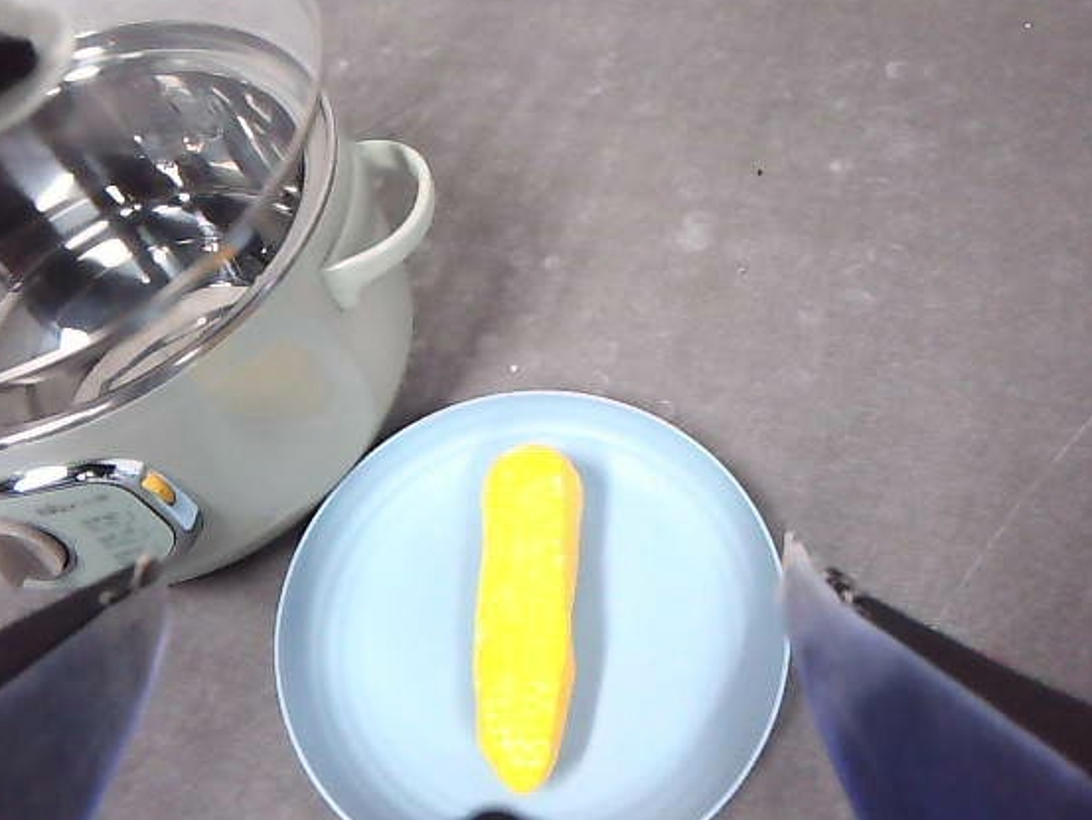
1. To grasp the corn, what opening width is needed? [mm] Roughly is fine.
38 mm
2. Guess the length of the corn. [mm] Roughly is fine.
132 mm
3. please estimate depth for the corn
[mm] Roughly is fine.
332 mm
4. If I'm looking through this camera, how far away is the plate? [mm] Roughly is fine.
372 mm
